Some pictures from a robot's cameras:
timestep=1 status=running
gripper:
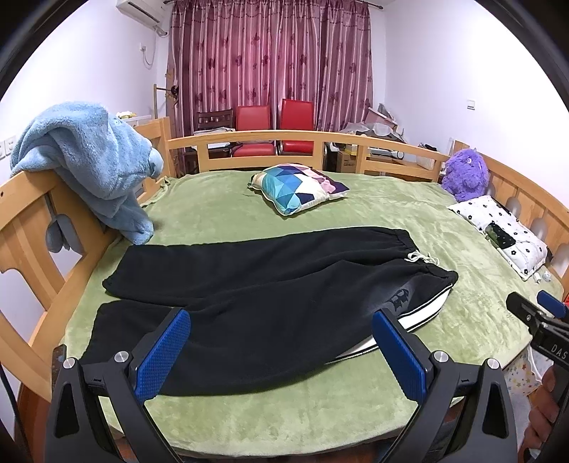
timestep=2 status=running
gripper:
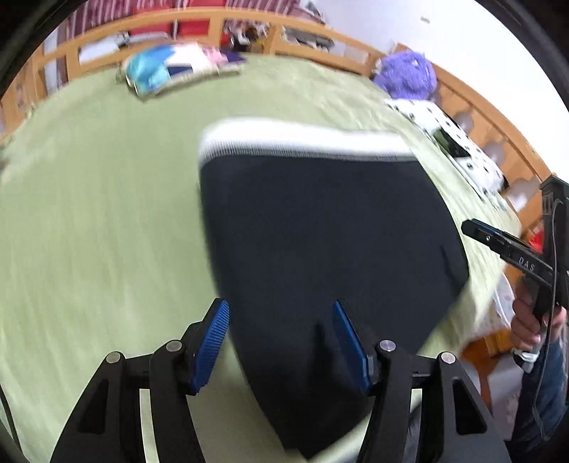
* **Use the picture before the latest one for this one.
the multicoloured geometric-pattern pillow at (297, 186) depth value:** 82.3 centimeters
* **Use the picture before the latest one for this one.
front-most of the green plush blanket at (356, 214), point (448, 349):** point (448, 349)
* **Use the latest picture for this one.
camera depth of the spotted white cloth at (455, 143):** 63.2 centimeters
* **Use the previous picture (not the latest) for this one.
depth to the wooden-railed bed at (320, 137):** 110.0 centimeters
